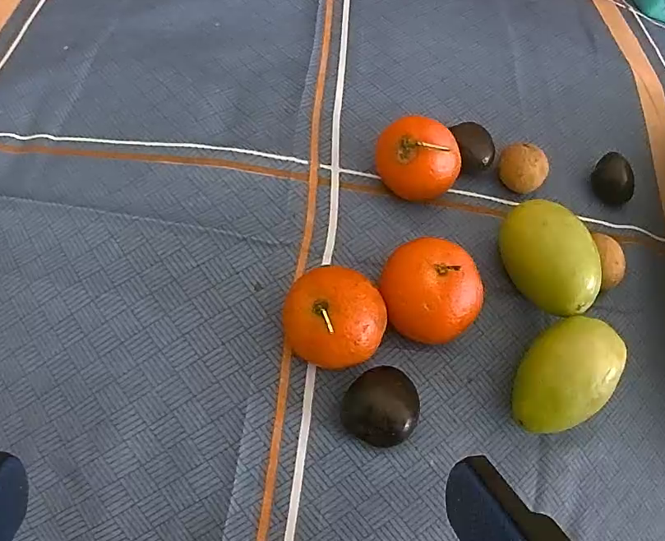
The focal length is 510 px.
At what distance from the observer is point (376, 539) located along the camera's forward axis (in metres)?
0.16

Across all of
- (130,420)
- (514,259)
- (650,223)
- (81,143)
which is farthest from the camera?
(650,223)

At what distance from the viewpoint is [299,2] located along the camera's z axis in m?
0.27

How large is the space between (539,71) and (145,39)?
22.9 cm

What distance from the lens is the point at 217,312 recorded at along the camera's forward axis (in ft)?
0.63

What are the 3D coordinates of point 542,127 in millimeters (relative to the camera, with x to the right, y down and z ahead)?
(117, -78, 252)

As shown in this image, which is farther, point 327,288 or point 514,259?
point 514,259

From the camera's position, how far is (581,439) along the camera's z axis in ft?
0.62

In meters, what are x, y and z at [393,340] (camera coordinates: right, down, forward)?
(0.024, 0.027, 0.196)

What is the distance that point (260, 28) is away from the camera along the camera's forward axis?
26.1cm

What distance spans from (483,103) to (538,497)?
192 millimetres

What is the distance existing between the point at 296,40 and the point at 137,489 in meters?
0.23

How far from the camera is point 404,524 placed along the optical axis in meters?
0.17

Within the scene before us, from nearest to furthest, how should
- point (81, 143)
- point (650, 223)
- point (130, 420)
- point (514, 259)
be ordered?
point (130, 420), point (514, 259), point (81, 143), point (650, 223)

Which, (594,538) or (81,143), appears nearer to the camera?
(594,538)

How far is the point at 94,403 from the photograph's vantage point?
171 mm

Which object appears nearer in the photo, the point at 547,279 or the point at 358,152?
the point at 547,279

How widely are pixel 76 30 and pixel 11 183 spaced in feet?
0.38

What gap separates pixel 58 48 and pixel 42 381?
0.20 meters

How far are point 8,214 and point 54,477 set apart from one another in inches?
4.90

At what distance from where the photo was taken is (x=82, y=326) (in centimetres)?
18.3

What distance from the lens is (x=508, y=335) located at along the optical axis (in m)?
0.20

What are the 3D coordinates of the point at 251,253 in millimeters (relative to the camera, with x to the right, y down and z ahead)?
(-33, -7, 204)
